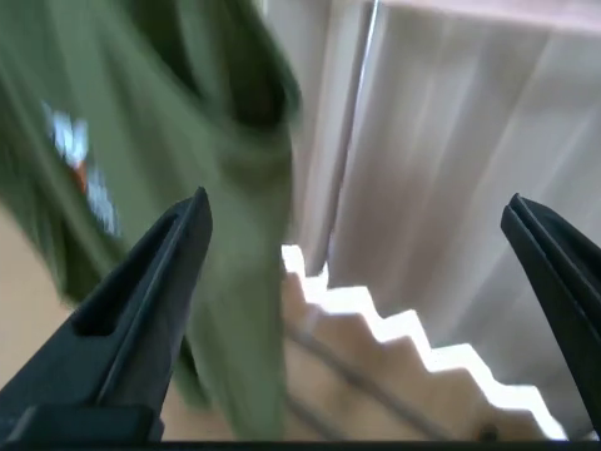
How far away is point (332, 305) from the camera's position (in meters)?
1.159

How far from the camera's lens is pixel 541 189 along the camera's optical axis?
0.631m

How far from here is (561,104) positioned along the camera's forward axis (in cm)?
52.8

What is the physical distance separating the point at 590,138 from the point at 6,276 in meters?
1.389

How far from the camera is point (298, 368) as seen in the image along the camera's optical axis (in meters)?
1.053

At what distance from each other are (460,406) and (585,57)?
0.852 meters

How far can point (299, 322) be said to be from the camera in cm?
112.6

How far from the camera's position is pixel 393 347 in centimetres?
108.7

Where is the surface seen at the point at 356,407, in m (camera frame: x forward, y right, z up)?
(1.000, 0.138, -0.450)

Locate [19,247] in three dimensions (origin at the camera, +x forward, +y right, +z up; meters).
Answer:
(1.234, -0.812, -0.064)

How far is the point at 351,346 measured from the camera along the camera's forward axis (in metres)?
1.087

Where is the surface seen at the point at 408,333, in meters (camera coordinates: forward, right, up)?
(1.112, 0.300, -0.299)

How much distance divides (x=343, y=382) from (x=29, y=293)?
34.29 inches

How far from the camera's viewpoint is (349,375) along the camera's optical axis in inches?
41.16

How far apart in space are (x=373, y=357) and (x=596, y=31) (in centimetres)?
85.7

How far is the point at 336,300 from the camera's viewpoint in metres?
1.170

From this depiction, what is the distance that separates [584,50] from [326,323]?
2.809 ft
